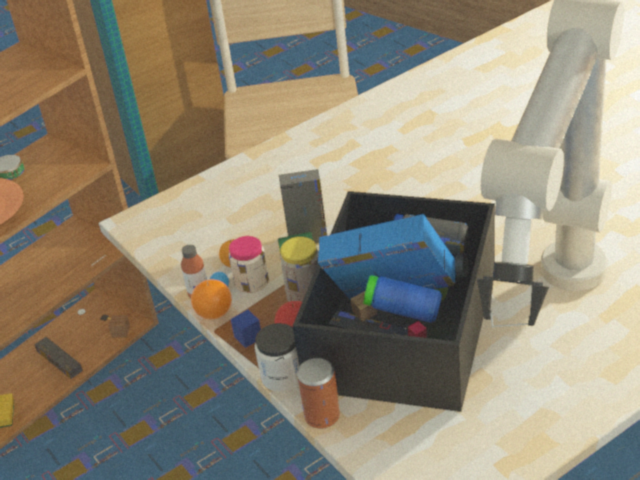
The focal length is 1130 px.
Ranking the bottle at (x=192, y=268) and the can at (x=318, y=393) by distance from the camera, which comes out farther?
bottle
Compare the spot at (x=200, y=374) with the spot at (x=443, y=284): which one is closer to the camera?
spot at (x=443, y=284)
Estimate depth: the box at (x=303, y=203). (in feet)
7.8
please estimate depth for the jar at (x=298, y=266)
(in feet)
7.3
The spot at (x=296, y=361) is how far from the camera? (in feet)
6.9
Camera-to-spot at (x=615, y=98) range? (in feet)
9.1
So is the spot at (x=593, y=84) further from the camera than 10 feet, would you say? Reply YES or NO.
NO
